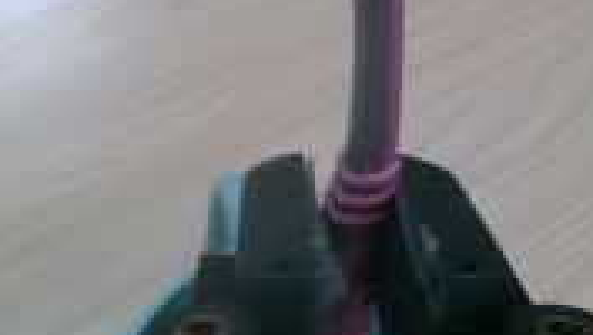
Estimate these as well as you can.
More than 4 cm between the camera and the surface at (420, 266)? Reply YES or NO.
YES
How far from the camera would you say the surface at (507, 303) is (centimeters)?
About 7.8 cm
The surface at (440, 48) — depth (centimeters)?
About 35.3 cm
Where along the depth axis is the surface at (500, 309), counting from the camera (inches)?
About 3.0 in
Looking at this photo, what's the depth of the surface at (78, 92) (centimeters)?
About 29.1 cm
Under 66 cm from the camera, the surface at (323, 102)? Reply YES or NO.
YES
